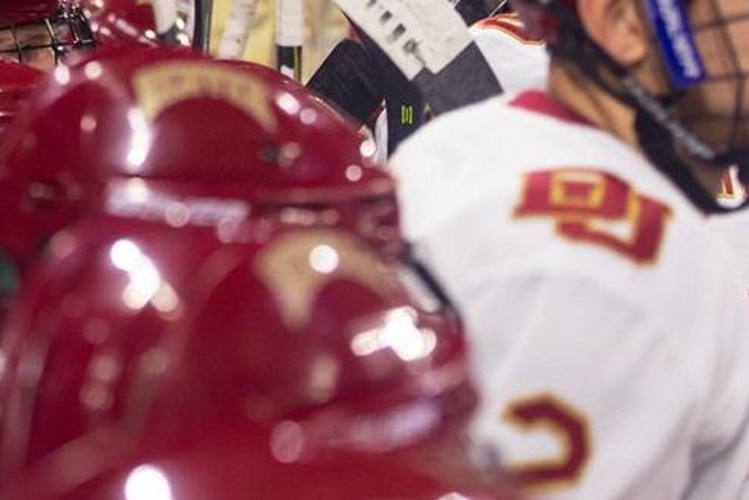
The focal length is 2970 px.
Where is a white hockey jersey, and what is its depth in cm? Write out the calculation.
Pixel: (586, 305)
Opposite edges: (457, 110), (716, 497)
Apparent span = sqrt((716 - 457)**2 + (497 - 110)**2) = 466 px
Actual span ~ 30.0 cm
Distance from the camera = focal length * actual span / apparent span = 2970 * 30.0 / 466 = 191.2 cm
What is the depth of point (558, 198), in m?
1.943
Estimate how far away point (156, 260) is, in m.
1.659
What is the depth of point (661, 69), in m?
2.055
